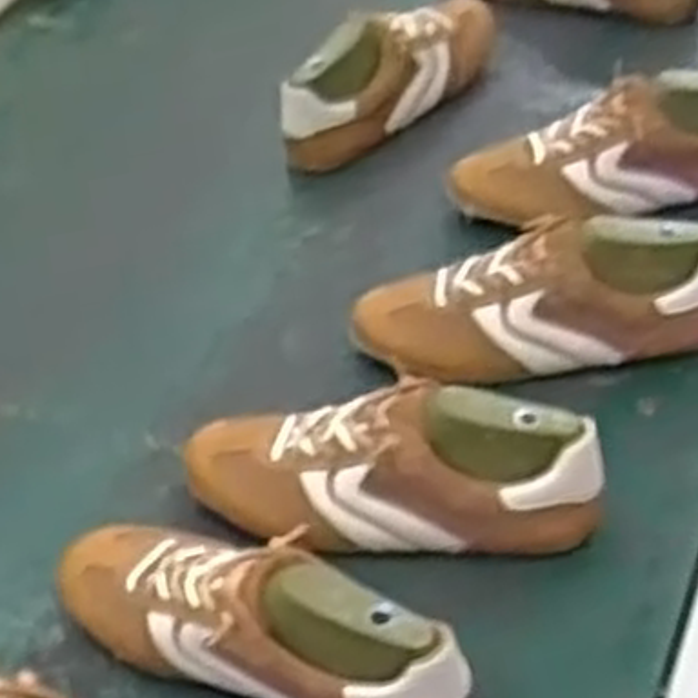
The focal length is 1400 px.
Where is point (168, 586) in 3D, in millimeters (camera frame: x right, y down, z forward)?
(-106, 139, 810)

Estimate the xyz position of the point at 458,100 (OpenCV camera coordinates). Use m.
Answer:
(0.105, -0.237, 1.359)

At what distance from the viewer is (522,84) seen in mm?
1387

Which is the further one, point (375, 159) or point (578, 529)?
point (375, 159)

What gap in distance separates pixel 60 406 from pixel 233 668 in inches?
12.46

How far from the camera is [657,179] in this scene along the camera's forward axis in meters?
1.159

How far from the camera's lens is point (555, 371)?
101.5 cm

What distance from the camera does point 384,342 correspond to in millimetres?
1021

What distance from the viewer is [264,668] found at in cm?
76.0

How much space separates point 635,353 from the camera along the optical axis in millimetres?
1004

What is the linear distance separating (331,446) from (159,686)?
183mm

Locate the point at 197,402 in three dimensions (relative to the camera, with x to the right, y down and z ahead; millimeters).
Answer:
(-111, 39, 1019)

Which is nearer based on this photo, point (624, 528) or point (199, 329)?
point (624, 528)

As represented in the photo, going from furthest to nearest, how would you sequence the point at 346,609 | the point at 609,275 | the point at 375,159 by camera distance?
the point at 375,159, the point at 609,275, the point at 346,609

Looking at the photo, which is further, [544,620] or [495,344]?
[495,344]

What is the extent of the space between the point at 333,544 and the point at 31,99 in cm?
71.3

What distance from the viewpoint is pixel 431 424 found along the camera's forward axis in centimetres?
86.3

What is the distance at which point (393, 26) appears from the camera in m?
1.275

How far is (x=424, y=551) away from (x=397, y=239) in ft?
1.156

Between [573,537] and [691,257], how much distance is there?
0.811 ft

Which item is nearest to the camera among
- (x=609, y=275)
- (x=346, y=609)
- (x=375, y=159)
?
(x=346, y=609)

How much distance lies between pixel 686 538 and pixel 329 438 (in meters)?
0.231

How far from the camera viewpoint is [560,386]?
1051 mm
